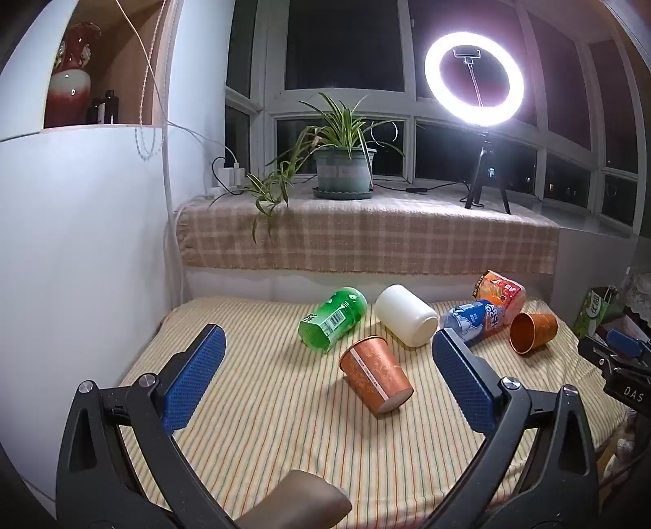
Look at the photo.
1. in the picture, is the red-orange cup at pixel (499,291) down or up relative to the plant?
down
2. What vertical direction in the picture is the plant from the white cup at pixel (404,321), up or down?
up
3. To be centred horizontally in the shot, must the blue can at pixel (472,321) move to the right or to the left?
left
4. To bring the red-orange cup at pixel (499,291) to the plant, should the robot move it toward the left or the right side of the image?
left
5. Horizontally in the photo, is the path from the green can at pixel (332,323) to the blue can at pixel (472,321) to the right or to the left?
right
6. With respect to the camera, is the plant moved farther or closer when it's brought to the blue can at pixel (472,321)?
closer
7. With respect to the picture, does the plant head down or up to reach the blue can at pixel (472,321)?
down
